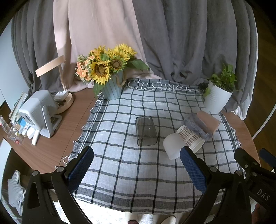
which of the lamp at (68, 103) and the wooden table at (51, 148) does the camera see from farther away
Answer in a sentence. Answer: I'd go with the lamp.
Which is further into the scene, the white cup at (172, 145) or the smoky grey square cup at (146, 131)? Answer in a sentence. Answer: The smoky grey square cup sits farther back.
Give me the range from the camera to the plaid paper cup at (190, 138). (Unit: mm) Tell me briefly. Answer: Roughly 294 mm from the viewpoint.
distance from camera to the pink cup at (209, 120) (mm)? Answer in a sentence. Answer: It's roughly 346 mm from the lens.
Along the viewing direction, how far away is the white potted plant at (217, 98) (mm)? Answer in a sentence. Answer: The white potted plant at (217, 98) sits about 387 mm away.
